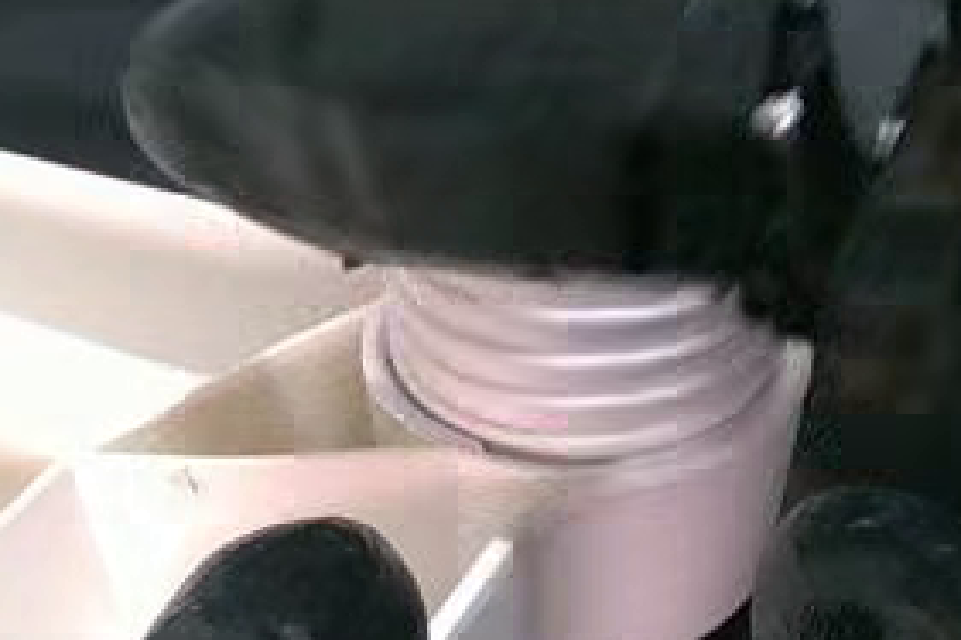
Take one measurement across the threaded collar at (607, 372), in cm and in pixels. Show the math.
Actual size ≈ 4.4 cm
Edges: (365, 358), (771, 383)
Size in pixels = sqrt((771 - 365)^2 + (383 - 358)^2) = 407 px
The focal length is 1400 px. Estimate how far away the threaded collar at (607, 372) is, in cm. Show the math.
Distance from the camera = focal length * actual size / size in pixels = 1400 * 4.4 / 407 = 15.1 cm
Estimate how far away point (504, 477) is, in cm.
14.6
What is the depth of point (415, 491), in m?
0.15
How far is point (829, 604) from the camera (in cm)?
8.7
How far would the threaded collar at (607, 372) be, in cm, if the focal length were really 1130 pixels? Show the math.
Distance from the camera = focal length * actual size / size in pixels = 1130 * 4.4 / 407 = 12.2 cm
